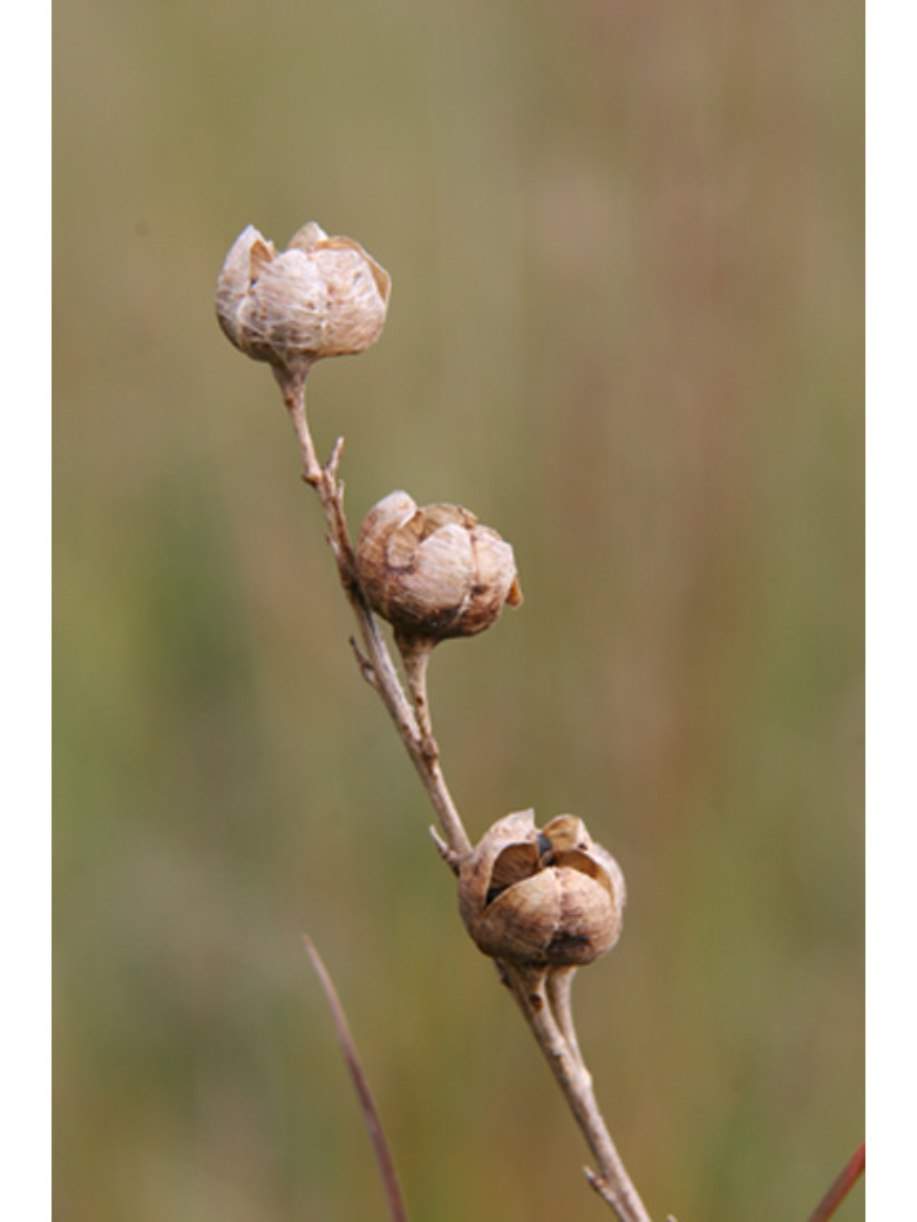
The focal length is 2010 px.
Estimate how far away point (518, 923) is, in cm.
8.9
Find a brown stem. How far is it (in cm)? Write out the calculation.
Position in the image: (459, 844)
Edge pixels: (281, 375), (631, 1217)
Size in pixels = √((631 - 281)² + (1217 - 375)²) = 912 px
True size ≈ 4.2 cm
Distance = focal length · true size / size in pixels = 2010 · 4.2 / 912 = 9.3 cm
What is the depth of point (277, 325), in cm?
9.5
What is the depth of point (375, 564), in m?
0.092
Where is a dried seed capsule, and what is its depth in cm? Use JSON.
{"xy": [300, 298], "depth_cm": 9.5}
